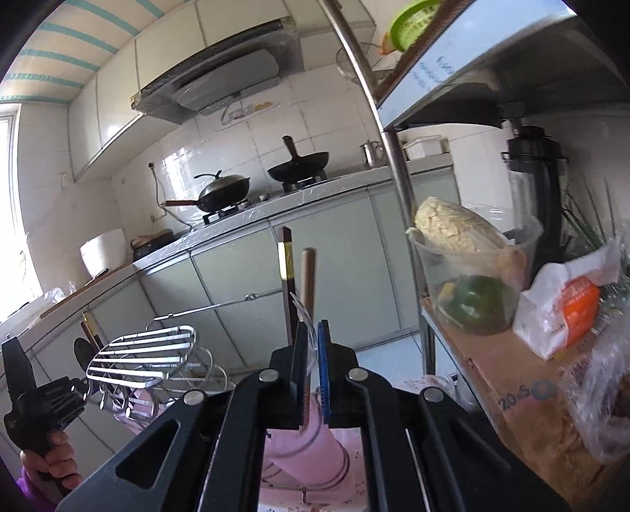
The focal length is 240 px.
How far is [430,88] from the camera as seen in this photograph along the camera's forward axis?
0.173m

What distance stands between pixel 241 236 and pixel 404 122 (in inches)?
29.50

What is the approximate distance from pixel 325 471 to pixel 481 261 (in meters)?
0.356

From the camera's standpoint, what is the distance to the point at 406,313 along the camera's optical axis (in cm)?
102.1

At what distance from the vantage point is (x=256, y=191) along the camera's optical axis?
1398 millimetres

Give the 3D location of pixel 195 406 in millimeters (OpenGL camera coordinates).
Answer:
(-38, -44, -62)

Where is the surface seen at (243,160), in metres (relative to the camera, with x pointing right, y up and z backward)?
(-0.425, 0.653, -1.334)

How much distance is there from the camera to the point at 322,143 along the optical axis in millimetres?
1289

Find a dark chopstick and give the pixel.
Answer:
[286, 272]

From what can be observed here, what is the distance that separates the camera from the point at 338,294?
0.992 metres

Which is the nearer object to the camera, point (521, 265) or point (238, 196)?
point (521, 265)

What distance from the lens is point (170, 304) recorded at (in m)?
1.044

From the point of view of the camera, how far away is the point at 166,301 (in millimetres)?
1039

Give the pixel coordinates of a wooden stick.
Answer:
(308, 280)

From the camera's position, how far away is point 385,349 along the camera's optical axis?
1051 mm

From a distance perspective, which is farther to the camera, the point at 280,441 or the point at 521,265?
the point at 521,265

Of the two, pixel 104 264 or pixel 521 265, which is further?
pixel 104 264

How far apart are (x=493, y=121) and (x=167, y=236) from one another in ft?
5.175

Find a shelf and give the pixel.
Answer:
(511, 379)

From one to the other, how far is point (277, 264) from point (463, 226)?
2.409 ft
